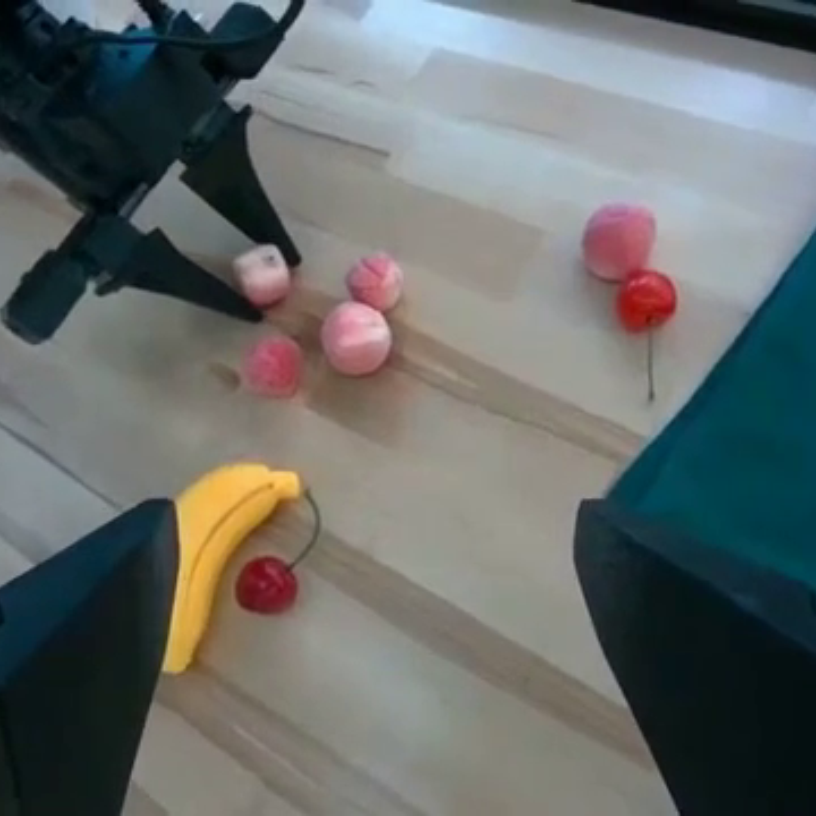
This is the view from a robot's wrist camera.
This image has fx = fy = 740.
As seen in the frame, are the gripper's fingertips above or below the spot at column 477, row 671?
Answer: above
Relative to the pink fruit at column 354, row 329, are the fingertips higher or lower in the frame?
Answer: lower
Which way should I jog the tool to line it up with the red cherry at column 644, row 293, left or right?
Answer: right
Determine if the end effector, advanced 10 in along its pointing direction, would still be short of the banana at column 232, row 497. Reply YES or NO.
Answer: NO
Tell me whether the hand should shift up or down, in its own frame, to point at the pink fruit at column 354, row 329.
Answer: down
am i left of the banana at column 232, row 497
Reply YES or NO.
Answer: NO
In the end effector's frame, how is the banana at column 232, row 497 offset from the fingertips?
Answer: left by 2.1 in, down by 3.6 in and forward by 7.3 in
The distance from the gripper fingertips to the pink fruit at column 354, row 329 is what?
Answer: 8.9 in
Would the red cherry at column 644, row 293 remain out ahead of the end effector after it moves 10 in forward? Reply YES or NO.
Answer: NO
